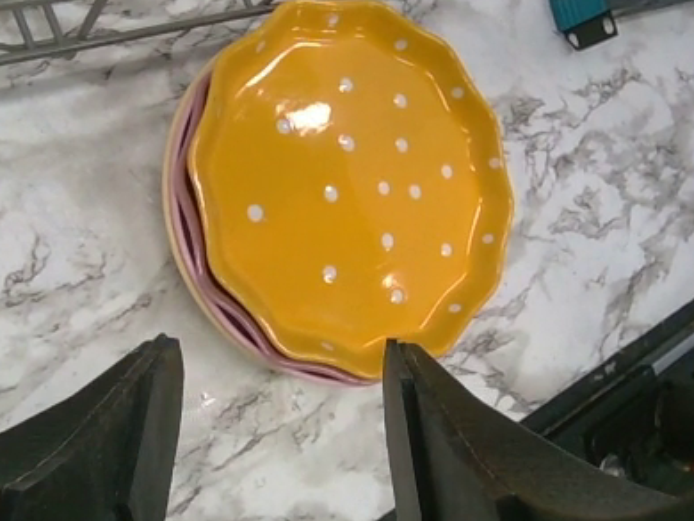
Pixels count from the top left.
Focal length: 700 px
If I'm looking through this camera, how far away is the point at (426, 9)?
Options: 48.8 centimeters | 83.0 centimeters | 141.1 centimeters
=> 48.8 centimeters
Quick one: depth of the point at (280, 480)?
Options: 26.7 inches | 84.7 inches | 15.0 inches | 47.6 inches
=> 15.0 inches
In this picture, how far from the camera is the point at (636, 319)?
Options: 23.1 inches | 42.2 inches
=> 23.1 inches
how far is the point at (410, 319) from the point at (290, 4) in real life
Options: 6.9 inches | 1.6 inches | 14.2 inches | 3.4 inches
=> 6.9 inches
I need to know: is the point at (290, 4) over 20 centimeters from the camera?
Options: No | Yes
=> Yes
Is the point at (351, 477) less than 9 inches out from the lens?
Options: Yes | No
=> No
